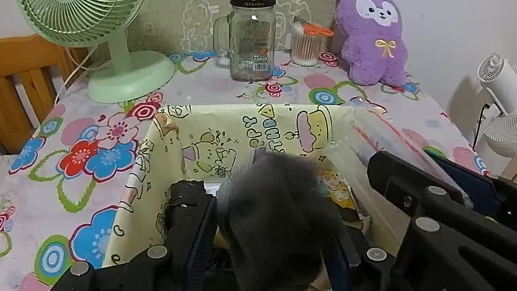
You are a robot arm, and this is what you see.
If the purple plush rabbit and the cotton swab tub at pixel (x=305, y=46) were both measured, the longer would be the purple plush rabbit.
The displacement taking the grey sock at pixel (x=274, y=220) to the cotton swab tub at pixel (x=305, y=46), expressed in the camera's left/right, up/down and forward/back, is 2.9 inches to the right, 7.4 inches up and 15.7 inches forward.
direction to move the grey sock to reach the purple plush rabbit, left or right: right
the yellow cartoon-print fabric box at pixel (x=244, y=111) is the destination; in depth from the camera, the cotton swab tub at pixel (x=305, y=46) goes closer
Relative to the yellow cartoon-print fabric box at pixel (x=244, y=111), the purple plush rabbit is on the right in the image.
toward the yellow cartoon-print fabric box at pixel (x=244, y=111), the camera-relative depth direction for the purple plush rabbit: closer
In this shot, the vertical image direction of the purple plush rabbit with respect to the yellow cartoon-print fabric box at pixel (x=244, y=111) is up.
